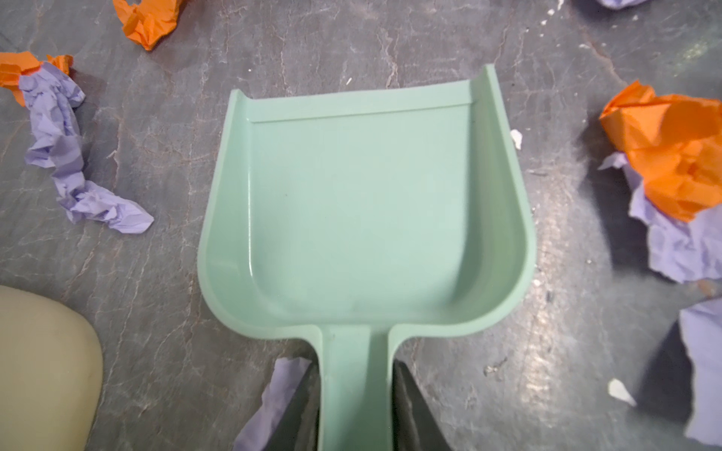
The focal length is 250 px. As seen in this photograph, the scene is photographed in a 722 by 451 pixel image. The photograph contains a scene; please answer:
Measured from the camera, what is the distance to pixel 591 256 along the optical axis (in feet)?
0.391

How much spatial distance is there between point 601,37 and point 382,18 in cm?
13.2

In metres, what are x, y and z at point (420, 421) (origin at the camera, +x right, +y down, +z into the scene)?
(0.016, 0.047, 0.065)

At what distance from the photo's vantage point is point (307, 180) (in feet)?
0.461

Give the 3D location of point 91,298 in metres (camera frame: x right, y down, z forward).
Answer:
(-0.155, 0.038, 0.146)

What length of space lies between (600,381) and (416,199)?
0.349 feet

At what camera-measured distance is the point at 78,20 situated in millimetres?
214

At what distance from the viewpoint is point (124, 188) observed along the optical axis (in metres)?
0.163

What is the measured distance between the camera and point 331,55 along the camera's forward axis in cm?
17.0

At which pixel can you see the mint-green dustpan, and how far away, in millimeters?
[366,218], 132 millimeters

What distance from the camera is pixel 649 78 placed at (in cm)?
13.8

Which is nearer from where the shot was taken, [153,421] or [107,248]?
[153,421]

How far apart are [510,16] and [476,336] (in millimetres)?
183

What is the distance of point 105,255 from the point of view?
0.152 m

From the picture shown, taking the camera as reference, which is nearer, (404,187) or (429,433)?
(429,433)

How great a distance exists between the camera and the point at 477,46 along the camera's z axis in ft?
0.516

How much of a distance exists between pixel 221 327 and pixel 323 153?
0.336 feet

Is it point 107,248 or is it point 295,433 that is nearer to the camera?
point 295,433
